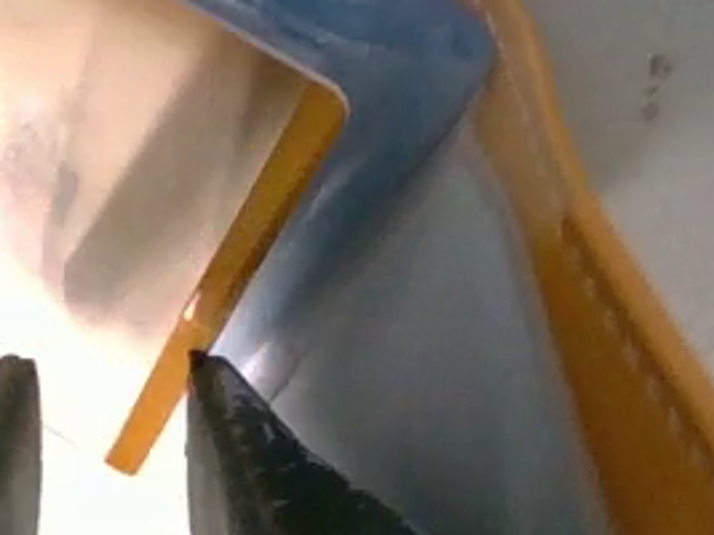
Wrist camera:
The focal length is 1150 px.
> Pixel (434, 148) closer than pixel (9, 274)? Answer yes or no.
Yes
> How far off is pixel (140, 212) from whoever took this picture (m)? Leave out the unit.
0.131
> Of pixel (231, 268) and pixel (611, 341), which sits deeper in the scene?
pixel (231, 268)
> depth from camera for pixel (36, 212)
(Unit: m) Leave out the unit.
0.137
> how far between pixel (611, 341) and pixel (231, 268)
(Unit: m) Leave out the unit.
0.048
> Estimate the distance between the camera and pixel (38, 14). (Unit: m) Leave out the unit.
0.117
